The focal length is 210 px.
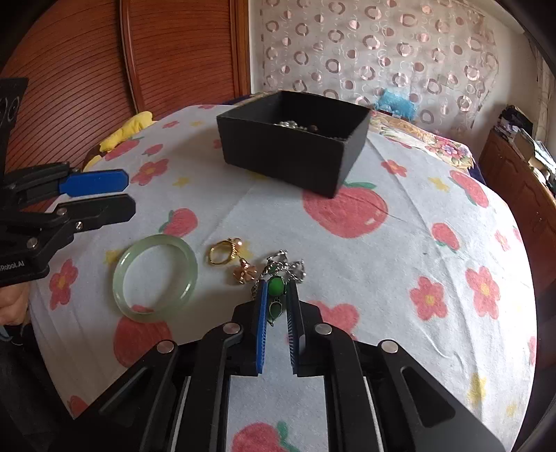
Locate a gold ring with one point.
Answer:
(222, 254)

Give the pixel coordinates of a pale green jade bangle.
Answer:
[155,276]

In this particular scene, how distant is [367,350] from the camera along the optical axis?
0.228 feet

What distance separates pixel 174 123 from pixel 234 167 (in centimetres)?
23.0

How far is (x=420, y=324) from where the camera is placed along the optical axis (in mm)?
110

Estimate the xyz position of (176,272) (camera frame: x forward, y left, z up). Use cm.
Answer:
(13.9, 7.2, -2.7)

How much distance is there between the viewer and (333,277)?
5.36 inches

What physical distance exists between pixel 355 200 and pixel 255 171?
103mm

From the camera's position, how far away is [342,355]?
6.2 centimetres

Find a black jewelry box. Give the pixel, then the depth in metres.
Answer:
[294, 139], 0.158 metres

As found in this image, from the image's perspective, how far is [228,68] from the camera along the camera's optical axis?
0.985 meters

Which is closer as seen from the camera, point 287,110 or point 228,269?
point 228,269

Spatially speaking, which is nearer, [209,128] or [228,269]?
[228,269]

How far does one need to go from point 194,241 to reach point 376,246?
0.457ft

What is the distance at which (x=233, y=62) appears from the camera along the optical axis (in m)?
0.978

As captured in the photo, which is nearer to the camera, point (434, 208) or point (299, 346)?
point (299, 346)

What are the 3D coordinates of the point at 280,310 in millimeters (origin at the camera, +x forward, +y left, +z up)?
(118, -2, -44)

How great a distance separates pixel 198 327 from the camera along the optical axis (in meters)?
0.115

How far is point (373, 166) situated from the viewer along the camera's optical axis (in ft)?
0.726

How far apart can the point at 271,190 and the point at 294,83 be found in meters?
2.163
